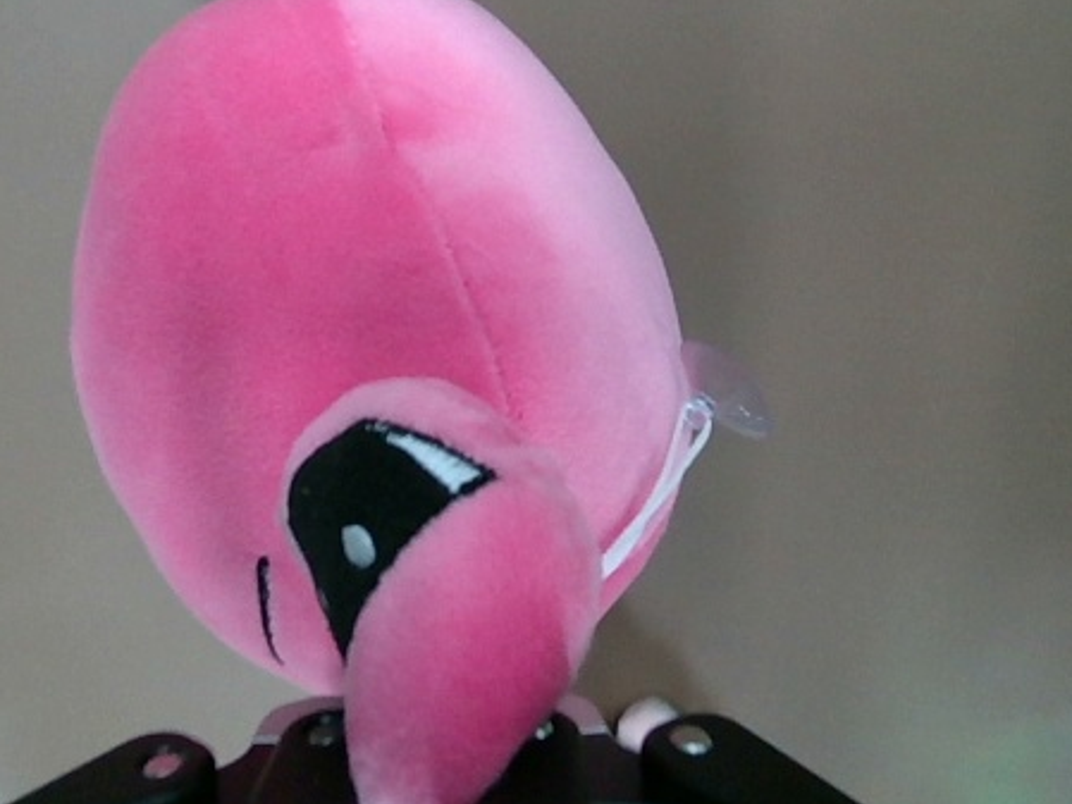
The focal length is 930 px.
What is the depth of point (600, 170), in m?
0.182
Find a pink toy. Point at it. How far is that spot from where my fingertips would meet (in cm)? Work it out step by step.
Where the fingertips would meet: at (436, 654), depth ≈ 16.4 cm
Pink toy: at (399, 428), depth ≈ 13.9 cm
Forward = object depth − fingertip depth = 13.9 − 16.4 = -2.5 cm
Right of the fingertips ≈ -0.4 cm
Down from the fingertips ≈ -4.3 cm
Straight-line distance = √(forward² + right² + down²) = √((-2.5)² + (-0.4)² + (-4.3)²) = 5.0 cm
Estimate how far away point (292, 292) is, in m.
0.159
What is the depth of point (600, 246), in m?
0.167
